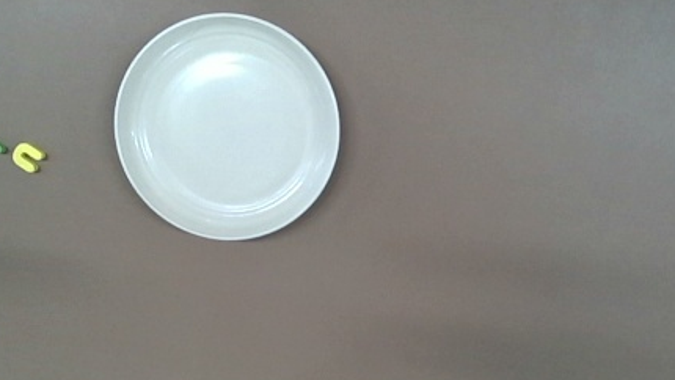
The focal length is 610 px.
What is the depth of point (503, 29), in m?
0.54
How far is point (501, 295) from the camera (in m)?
0.59
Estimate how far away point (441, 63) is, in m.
0.54
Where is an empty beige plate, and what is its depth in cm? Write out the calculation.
Location: (225, 126)
Edges: (113, 127), (341, 127)
Size in pixels = 341 - 113 = 228 px
Actual size ≈ 20.3 cm
Distance = focal length · actual size / size in pixels = 610 · 20.3 / 228 = 54.3 cm
